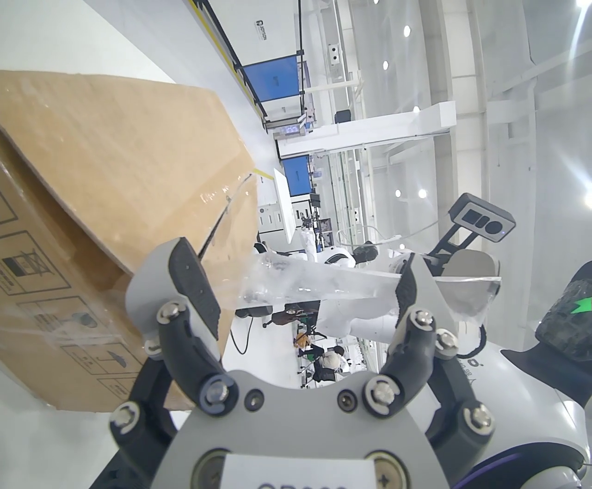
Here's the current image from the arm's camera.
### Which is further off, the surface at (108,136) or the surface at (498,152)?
surface at (498,152)

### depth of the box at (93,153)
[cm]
10.6

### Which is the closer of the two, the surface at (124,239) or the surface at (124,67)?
surface at (124,239)

